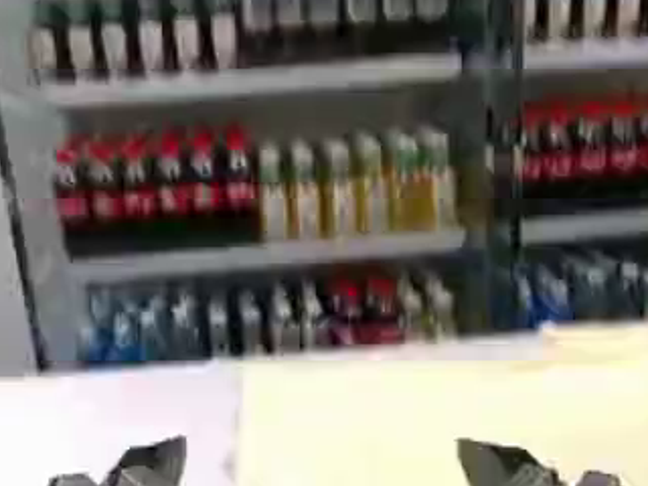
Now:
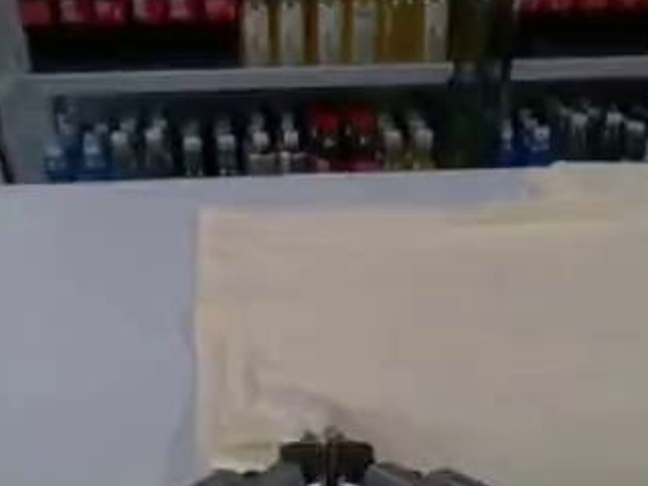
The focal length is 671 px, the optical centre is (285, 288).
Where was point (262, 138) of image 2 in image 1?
[285, 310]
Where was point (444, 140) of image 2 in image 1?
[462, 302]
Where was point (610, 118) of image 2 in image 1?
[626, 272]
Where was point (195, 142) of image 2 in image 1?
[221, 317]
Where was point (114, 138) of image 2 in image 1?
[143, 317]
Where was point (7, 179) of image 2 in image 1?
[40, 359]
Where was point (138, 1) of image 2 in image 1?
[166, 193]
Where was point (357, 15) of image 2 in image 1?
[369, 192]
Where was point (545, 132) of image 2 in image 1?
[563, 289]
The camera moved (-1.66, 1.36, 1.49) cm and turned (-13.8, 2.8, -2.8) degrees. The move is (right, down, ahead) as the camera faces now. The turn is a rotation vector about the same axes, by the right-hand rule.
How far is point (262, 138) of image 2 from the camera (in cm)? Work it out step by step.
Match in image 1: (285, 310)
Lens distortion: small
Corrected for the turn = (285, 310) rotated by (13.8, -2.8, 2.8) degrees = (255, 145)
Parallax in x = 255 - 262 = -7 px, too small to triangulate
Depth by eye ≈ 145.0 cm
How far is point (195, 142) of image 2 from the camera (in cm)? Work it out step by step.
Match in image 1: (221, 317)
Lens distortion: small
Corrected for the turn = (221, 317) rotated by (13.8, -2.8, 2.8) degrees = (189, 149)
Parallax in y = 149 - 142 = 7 px, too small to triangulate
Depth by eye ≈ 144.2 cm
